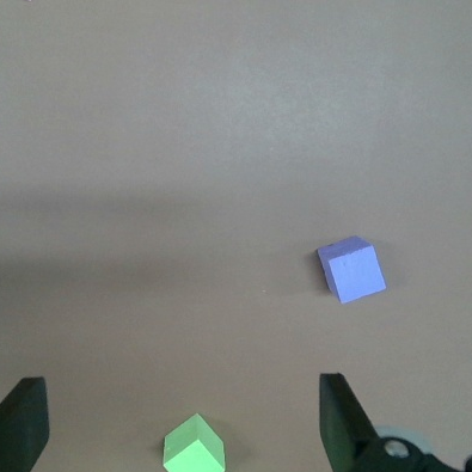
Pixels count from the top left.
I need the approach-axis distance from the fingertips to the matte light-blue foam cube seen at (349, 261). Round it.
The axial distance from the jaws to the matte light-blue foam cube seen at (349, 261) is 40 cm.
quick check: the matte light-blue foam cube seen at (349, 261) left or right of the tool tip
Relative to the end effector, the matte light-blue foam cube seen at (349, 261) falls on the right.
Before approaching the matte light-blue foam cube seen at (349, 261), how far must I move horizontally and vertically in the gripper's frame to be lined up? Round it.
The in-plane displacement from the gripper axis to the matte light-blue foam cube seen at (349, 261) amounts to 18 cm right and 5 cm down.
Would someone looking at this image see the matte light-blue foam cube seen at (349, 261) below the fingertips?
No.
